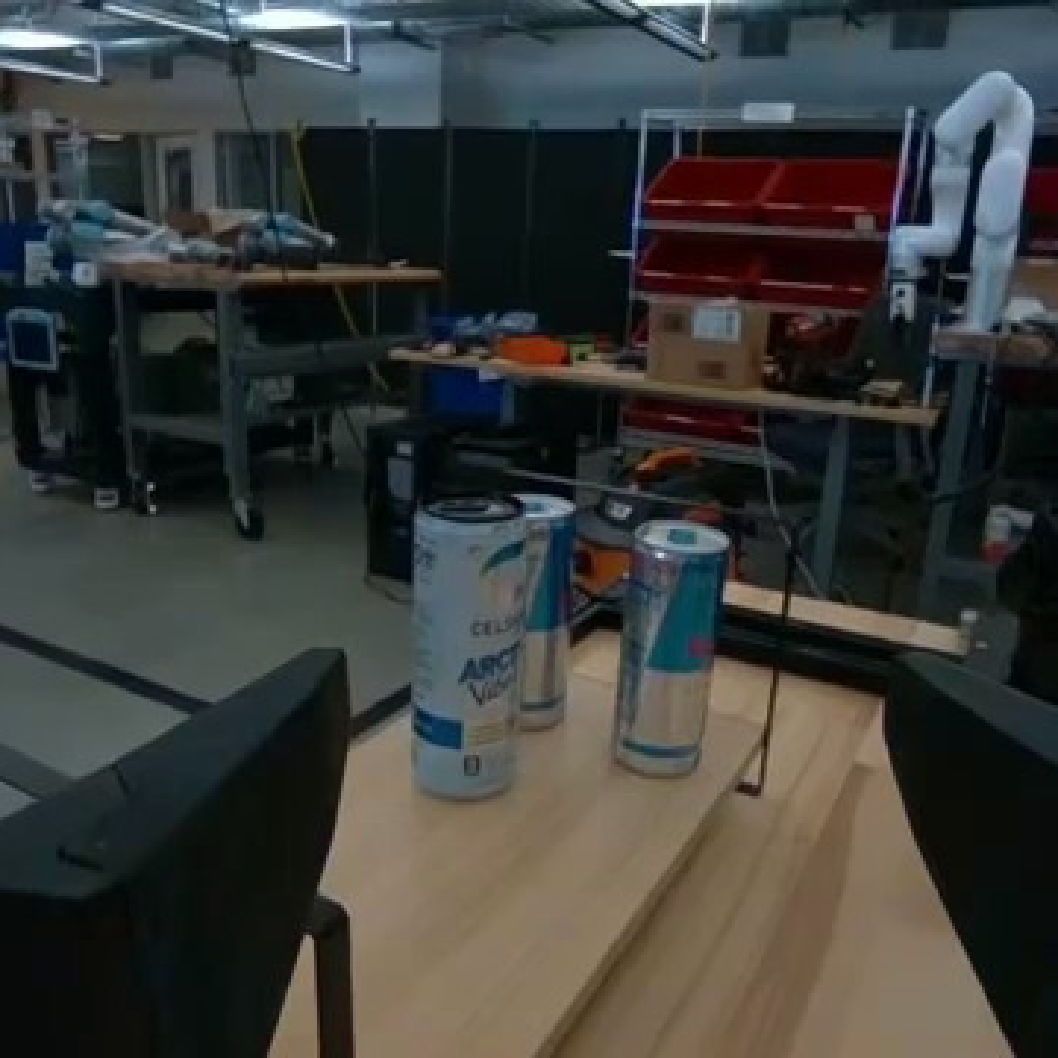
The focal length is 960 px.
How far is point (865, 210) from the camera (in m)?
3.605
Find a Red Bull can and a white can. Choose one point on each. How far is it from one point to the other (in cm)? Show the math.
Red Bull can: pixel (677, 571), depth: about 49.8 cm
White can: pixel (468, 530), depth: about 45.4 cm
Offset across the image: about 10.7 cm
Depth offset = 49.8 - 45.4 = 4.4 cm
Total distance = sqrt(offset across the image^2 + depth offset^2) = sqrt(10.7^2 + 4.4^2) = 11.6 cm
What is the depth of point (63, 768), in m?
2.091
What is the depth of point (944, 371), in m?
2.776
